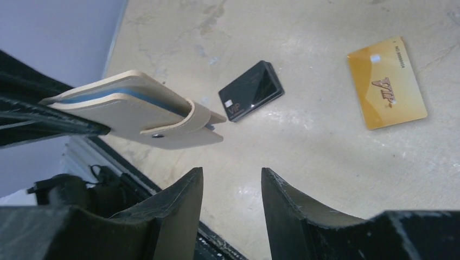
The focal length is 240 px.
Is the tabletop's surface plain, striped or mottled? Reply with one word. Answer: Mottled
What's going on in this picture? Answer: Robot gripper parts reach in over a pale, mottled surface where a dark card-like item and a golden-yellow card are lying.
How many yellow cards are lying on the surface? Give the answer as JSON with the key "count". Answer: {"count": 1}
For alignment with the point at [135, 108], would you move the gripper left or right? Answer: Left.
